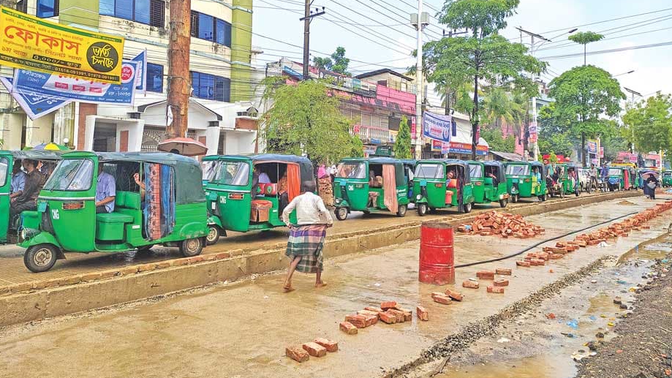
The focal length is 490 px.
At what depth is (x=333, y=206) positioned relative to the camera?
16754mm

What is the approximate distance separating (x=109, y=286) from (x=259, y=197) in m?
4.90

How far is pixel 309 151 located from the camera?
1962 centimetres

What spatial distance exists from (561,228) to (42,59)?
54.6 feet

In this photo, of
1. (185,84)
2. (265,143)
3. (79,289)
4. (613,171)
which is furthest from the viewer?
(613,171)

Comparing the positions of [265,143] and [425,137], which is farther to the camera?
[425,137]

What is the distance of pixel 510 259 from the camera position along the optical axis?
10.2 meters

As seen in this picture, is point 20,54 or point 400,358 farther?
point 20,54

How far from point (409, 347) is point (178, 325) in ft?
8.29

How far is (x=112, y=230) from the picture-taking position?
7348 mm

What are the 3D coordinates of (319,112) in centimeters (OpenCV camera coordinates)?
(-66, -298, 1938)

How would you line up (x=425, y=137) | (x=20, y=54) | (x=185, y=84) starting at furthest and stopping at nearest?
1. (x=425, y=137)
2. (x=20, y=54)
3. (x=185, y=84)

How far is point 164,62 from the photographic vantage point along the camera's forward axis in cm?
2346

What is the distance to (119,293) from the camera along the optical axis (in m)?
6.36

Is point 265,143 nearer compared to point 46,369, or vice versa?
point 46,369

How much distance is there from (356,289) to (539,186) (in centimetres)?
1993

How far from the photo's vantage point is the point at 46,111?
1571 centimetres

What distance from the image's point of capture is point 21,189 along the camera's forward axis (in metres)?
8.74

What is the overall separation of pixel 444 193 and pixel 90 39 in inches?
491

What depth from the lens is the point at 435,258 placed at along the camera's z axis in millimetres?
7675

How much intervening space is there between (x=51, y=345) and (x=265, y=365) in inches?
86.1

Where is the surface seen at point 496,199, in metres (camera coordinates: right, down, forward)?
(6.58, 0.45, 20.15)

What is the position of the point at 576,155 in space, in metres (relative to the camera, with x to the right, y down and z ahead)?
(31.12, -4.35, 63.21)
